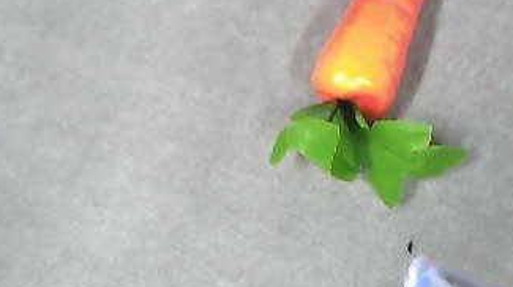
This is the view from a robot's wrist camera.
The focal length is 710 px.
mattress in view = No
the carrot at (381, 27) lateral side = right
